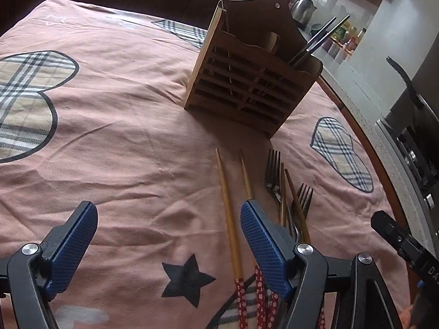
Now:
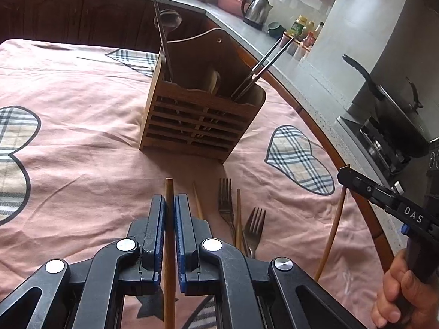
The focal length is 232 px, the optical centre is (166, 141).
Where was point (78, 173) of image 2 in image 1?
[115, 118]
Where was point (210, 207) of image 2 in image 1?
[257, 178]
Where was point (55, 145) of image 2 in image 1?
[92, 89]
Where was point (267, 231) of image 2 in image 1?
[311, 215]
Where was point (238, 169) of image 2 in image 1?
[285, 147]
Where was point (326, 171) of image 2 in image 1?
[366, 170]
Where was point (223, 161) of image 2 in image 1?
[271, 136]
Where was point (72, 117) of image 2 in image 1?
[113, 67]
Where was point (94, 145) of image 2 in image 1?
[136, 95]
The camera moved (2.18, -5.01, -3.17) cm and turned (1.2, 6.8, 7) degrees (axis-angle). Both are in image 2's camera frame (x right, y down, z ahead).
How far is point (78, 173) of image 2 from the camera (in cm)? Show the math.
In image 1: (115, 118)
Lens distortion: too large to triangulate
Estimated depth ≈ 27.0 cm
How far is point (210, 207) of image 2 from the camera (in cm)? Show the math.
In image 1: (257, 178)
Lens distortion: too large to triangulate
Estimated depth ≈ 29.8 cm
